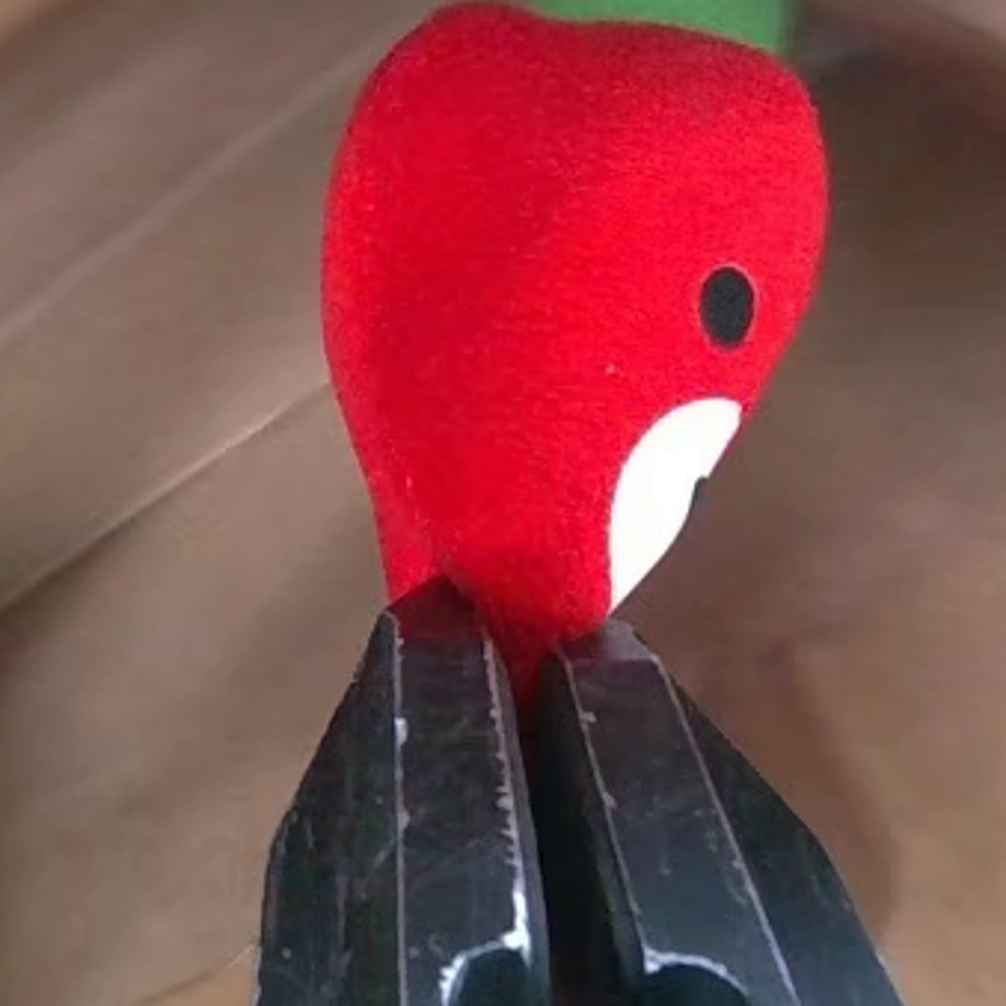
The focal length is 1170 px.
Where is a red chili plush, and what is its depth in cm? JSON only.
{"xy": [577, 229], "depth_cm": 8.9}
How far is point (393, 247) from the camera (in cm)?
9.3
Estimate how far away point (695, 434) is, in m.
0.093
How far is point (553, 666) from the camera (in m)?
0.085
